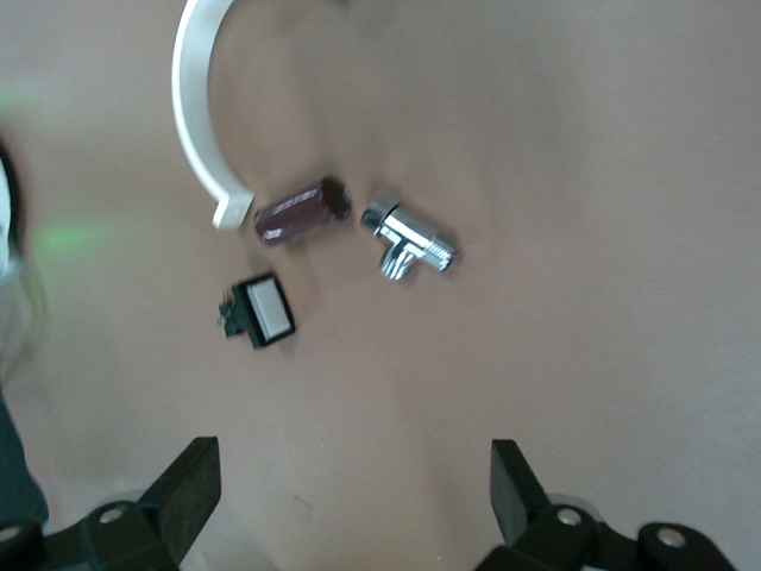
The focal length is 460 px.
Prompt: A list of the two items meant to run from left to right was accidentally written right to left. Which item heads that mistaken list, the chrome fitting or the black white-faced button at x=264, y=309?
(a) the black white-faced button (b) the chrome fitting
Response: b

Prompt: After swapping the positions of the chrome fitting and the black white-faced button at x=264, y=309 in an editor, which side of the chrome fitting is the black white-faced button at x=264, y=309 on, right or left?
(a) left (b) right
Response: b

